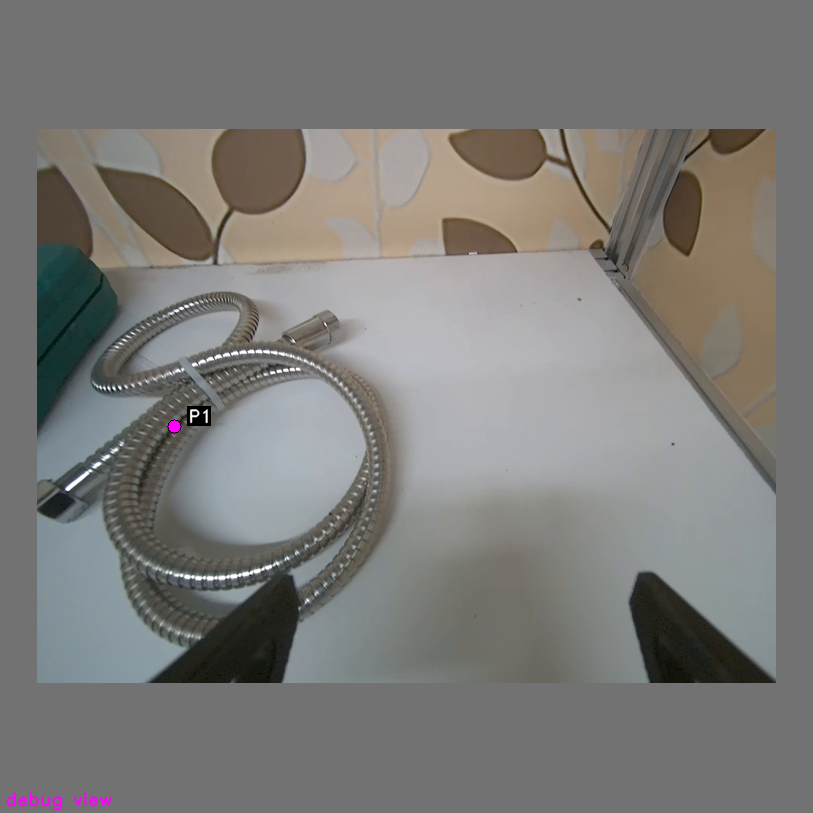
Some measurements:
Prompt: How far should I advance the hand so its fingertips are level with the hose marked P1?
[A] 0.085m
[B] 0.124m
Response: B

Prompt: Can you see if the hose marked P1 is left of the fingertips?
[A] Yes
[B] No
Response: A

